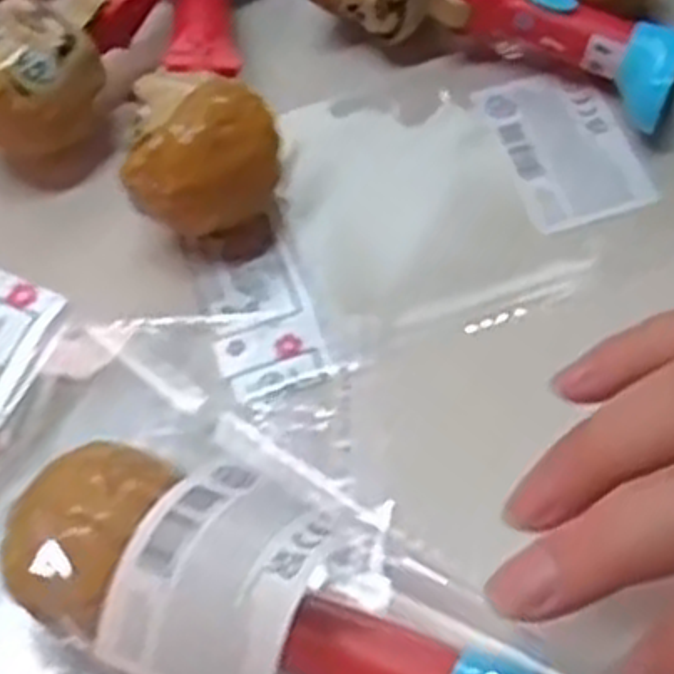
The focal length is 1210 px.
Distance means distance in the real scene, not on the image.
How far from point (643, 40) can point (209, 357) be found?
164mm

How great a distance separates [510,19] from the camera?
37.0 centimetres

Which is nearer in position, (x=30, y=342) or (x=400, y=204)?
(x=30, y=342)

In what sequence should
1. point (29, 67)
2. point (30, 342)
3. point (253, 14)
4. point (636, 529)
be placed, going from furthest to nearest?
point (253, 14)
point (29, 67)
point (30, 342)
point (636, 529)

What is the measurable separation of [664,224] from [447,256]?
6.6cm

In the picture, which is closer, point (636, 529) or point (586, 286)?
point (636, 529)

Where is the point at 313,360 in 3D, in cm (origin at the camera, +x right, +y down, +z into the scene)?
(-0.6, 0.6, 33.7)

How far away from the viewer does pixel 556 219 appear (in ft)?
1.165

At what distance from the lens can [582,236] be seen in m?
0.350

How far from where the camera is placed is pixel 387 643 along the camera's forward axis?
26.3 cm

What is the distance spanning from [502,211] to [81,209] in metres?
0.128

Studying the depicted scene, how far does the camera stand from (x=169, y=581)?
25.3 cm

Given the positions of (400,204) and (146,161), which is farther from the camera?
(400,204)

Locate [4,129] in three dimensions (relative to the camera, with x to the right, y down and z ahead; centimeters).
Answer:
(-9.5, -6.0, 35.3)

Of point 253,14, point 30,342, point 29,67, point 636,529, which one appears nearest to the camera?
point 636,529

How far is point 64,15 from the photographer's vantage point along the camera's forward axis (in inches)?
14.41

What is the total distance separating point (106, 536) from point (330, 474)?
0.070 metres

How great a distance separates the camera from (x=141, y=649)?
0.253m

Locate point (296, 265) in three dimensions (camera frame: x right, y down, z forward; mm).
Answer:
(-12, -21, 353)

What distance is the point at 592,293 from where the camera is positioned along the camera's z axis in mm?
341

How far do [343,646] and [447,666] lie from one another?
0.022 metres

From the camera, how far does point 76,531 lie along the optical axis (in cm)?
26.8

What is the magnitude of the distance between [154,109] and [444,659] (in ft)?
0.555
